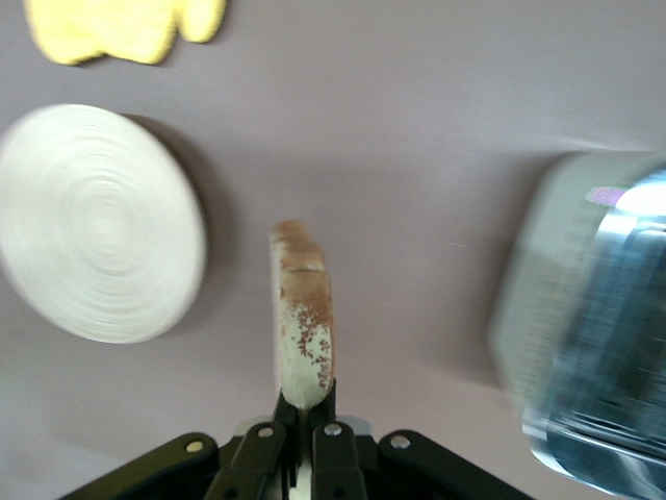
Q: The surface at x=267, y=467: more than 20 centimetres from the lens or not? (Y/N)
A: N
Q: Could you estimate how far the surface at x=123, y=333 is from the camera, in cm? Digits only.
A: 54.7
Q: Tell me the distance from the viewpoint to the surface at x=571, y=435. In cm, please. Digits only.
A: 29.0
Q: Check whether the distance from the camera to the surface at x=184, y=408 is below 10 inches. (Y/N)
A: N
